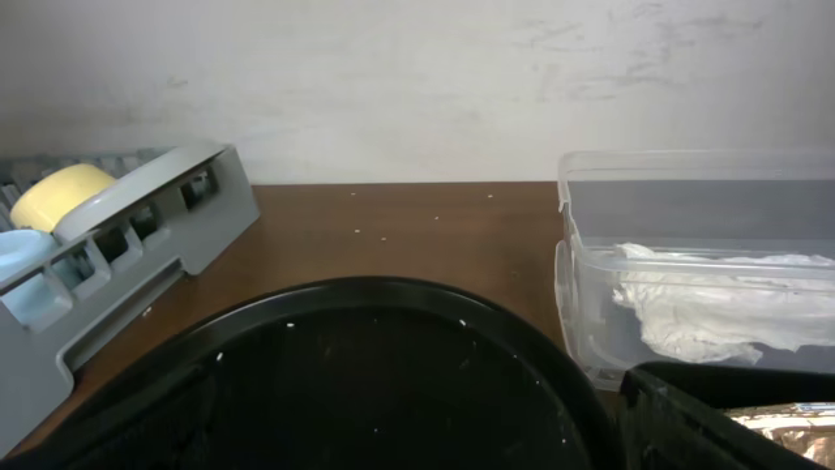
Aligning with the gold wrapper at (799, 423). Lateral correction? Vertical correction? In centimetres, please. Round it.
Answer: Move 20 cm to the right and 11 cm down to align with the gold wrapper at (799, 423).
Tool tip moves 4 cm along its heading. Still short of the gold wrapper at (799, 423) afterwards? Yes or no?
Answer: yes
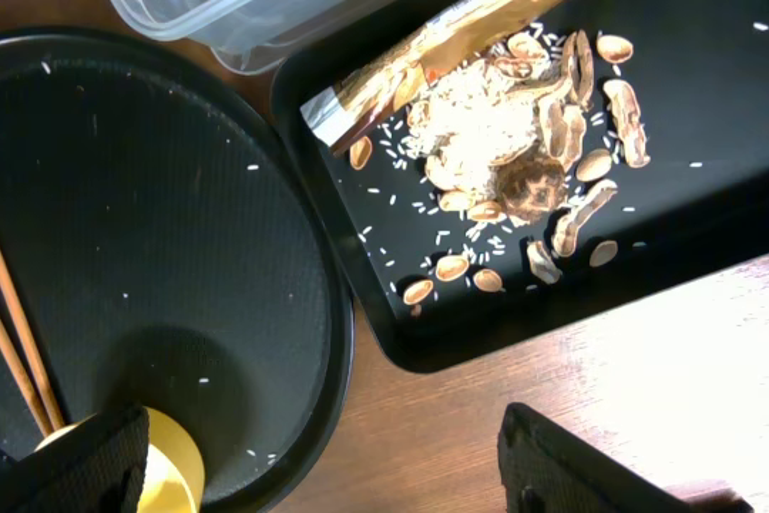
Aligning with the black tray at (702, 71). Lateral correction? Vertical correction? In centimetres, please. Round it.
Answer: Move 20 cm to the right and 6 cm up to align with the black tray at (702, 71).
Tool tip moves 30 cm along its heading. Still short of the black tray at (702, 71) afterwards? Yes or no?
Answer: no
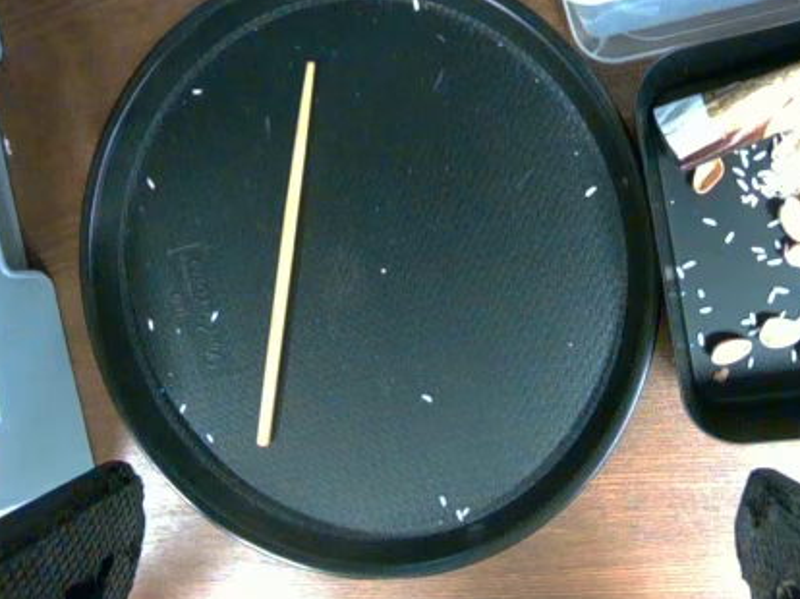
Tool tip moves 14 cm along its heading. Still short of the black tray at (775, 402) afterwards? Yes or no?
Answer: yes
